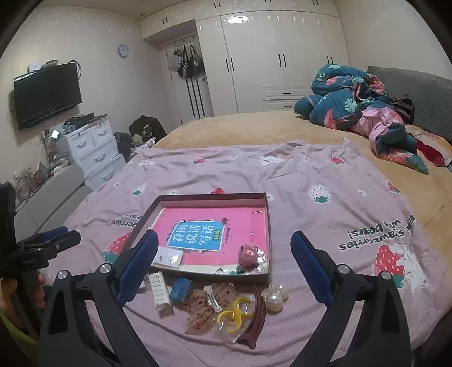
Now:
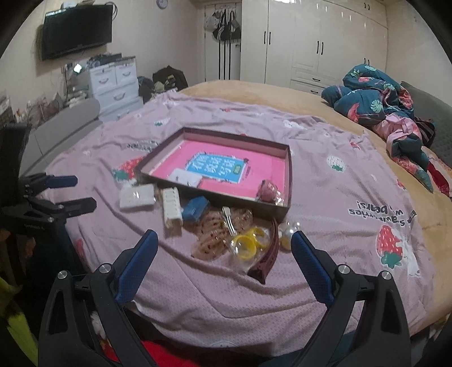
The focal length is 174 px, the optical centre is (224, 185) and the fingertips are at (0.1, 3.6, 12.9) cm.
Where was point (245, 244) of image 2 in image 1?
[230, 317]
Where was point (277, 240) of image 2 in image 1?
[260, 307]
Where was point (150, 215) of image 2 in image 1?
[143, 297]
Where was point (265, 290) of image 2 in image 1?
[256, 352]
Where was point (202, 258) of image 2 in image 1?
[195, 333]
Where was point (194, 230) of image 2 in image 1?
[184, 308]
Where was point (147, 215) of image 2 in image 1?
[141, 297]
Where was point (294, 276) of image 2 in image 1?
[284, 334]
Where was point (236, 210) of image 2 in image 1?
[218, 285]
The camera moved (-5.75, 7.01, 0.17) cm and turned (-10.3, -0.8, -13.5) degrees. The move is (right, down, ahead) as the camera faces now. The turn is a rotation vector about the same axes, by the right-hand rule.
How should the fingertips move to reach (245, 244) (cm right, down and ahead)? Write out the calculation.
In image 1: (230, 317)
Lens distortion: too large to triangulate
Depth by eye ≈ 22.2 cm
Right of the camera ≈ 2.8 cm
Down from the camera ≈ 7.9 cm
From the fingertips = (right, down, depth) - fingertips = (2.8, 7.9, 22.2) - (0.1, 3.6, 12.9) = (2.7, 4.3, 9.3) cm
Would closing now pinch that exact spot? no
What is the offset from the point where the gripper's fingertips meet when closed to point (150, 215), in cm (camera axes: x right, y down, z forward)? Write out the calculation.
In image 1: (143, 297)
Lens distortion: too large to triangulate
Depth by eye ≈ 28.0 cm
Right of the camera ≈ -12.9 cm
Down from the camera ≈ 5.3 cm
From the fingertips = (right, down, depth) - fingertips = (-12.9, 5.3, 28.0) - (0.1, 3.6, 12.9) = (-13.0, 1.7, 15.1) cm
Would closing now pinch that exact spot? no
